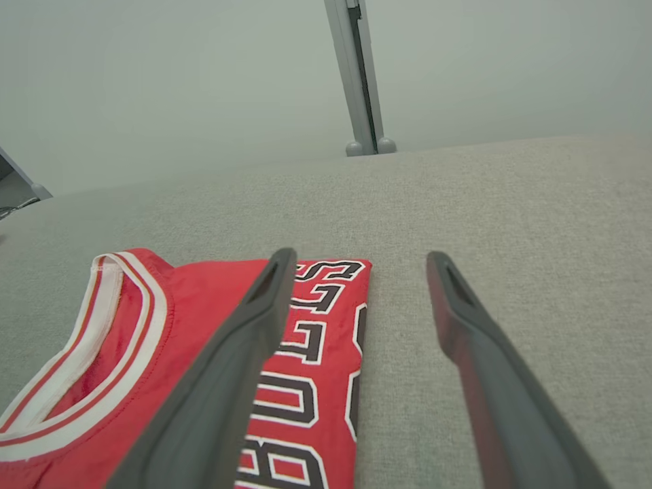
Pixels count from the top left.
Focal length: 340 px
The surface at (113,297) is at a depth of 0.275 m.
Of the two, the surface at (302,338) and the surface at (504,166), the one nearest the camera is the surface at (302,338).
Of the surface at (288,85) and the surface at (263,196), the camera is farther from the surface at (288,85).
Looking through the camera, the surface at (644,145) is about 0.313 m away.
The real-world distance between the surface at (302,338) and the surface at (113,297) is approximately 0.167 m.
